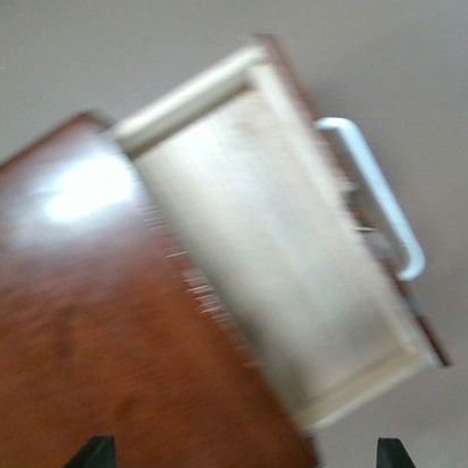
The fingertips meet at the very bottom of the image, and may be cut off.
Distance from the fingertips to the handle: 320 millimeters.
